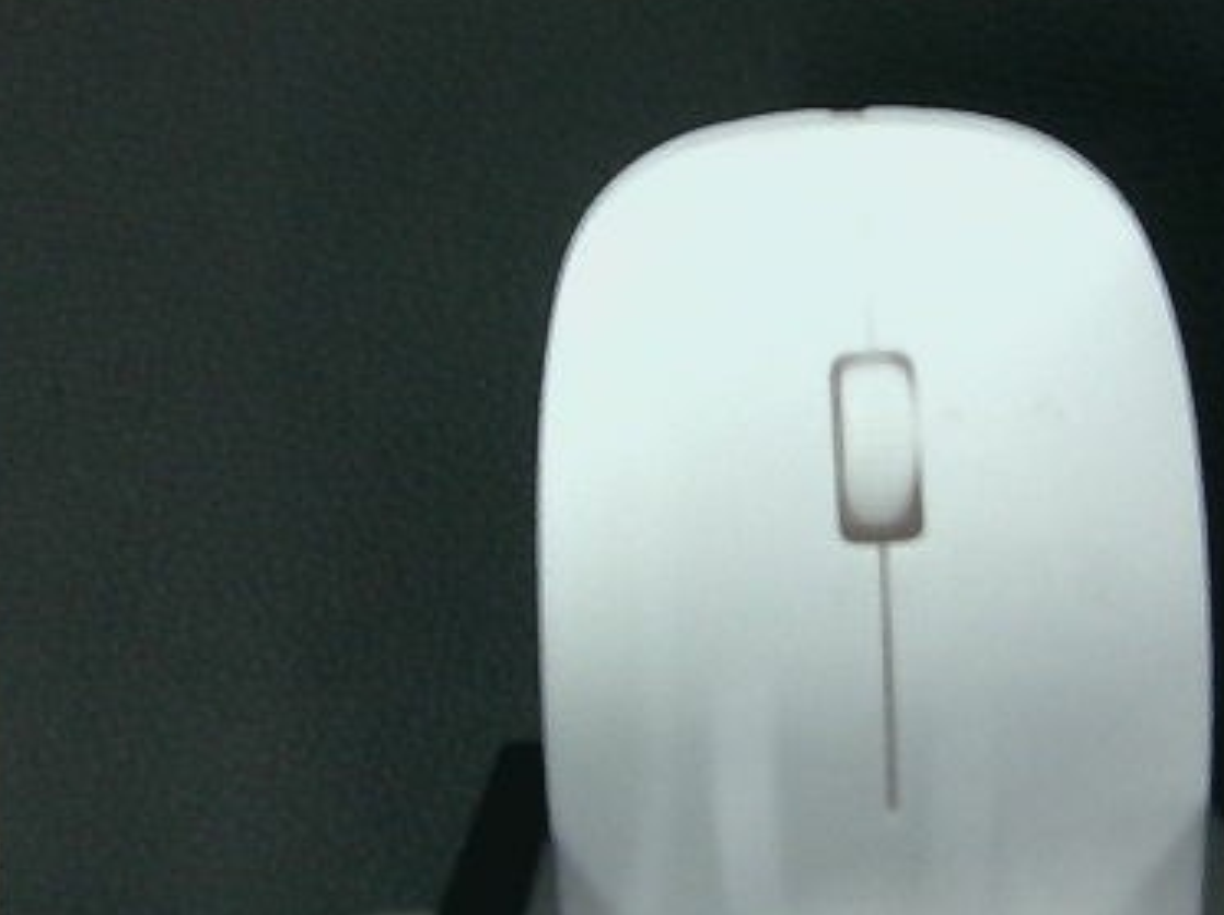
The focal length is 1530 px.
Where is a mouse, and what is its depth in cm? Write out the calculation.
Pixel: (874, 526)
Edges: (539, 580), (1205, 580)
Apparent size = 1205 - 539 = 666 px
Actual size: about 5.9 cm
Depth = focal length * actual size / apparent size = 1530 * 5.9 / 666 = 13.6 cm
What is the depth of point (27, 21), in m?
0.166
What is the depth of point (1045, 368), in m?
0.135
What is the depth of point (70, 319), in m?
0.168
